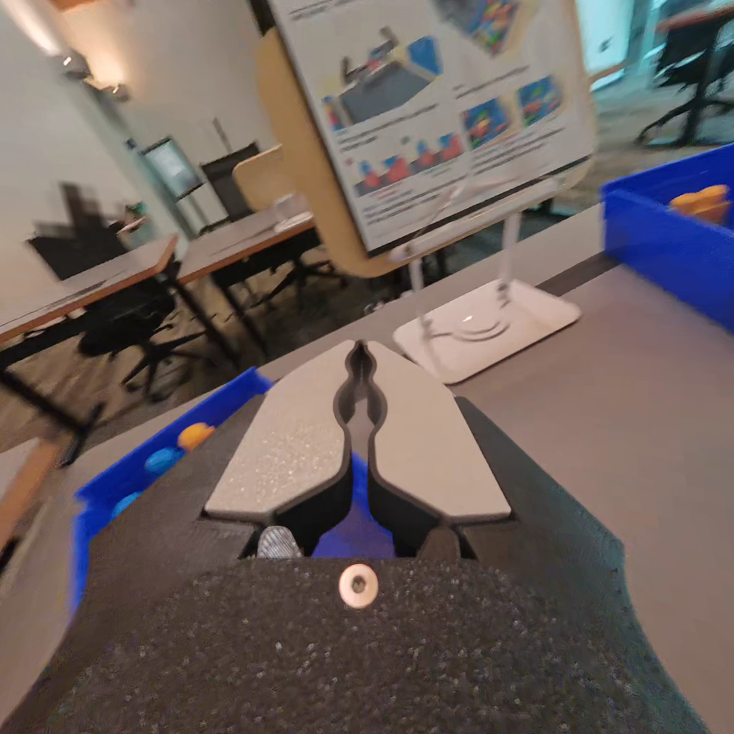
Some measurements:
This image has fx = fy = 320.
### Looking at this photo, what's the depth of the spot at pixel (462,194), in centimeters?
35.0 cm.

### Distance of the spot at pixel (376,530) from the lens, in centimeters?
29.9 cm.

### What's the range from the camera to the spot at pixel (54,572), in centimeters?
37.5 cm.

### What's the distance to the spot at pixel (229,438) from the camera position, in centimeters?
7.9 cm.

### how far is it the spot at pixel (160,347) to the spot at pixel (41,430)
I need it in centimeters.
106.6 cm.

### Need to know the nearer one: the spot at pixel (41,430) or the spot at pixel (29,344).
The spot at pixel (29,344).

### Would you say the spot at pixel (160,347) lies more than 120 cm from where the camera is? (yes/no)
Yes.

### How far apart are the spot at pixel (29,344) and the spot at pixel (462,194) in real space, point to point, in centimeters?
197.0 cm.

